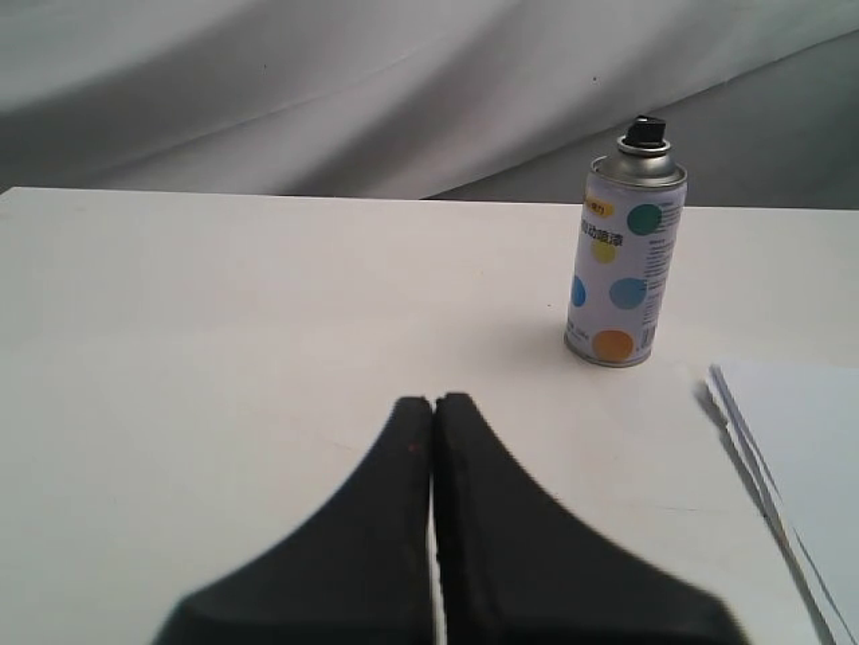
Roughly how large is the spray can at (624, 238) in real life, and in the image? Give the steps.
Actual span: about 16.3 cm
Endpoints: (597, 363), (651, 118)
Span in pixels = sqrt((651 - 597)^2 + (363 - 118)^2) = 251 px
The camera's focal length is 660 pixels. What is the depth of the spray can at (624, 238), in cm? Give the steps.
Depth = focal length * actual span / span in pixels = 660 * 16.3 / 251 = 42.9 cm
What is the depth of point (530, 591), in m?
0.062
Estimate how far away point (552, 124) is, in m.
0.897
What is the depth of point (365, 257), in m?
0.592
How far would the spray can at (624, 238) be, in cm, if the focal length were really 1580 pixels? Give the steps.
Depth = focal length * actual span / span in pixels = 1580 * 16.3 / 251 = 102.6 cm
